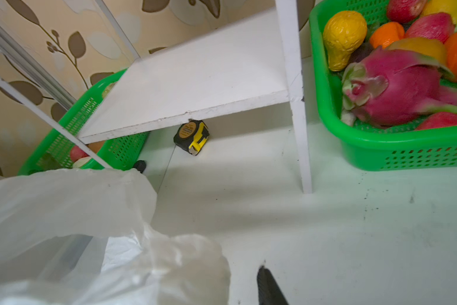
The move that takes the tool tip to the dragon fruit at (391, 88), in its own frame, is 7.4 in right, 2.4 in up and 7.0 in forward.
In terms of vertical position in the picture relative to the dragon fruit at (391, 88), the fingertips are further down.
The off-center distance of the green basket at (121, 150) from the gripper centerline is 8.9 in left.
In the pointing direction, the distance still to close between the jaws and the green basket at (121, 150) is 12.8 in.
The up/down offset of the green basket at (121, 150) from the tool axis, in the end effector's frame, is 2.7 in down.
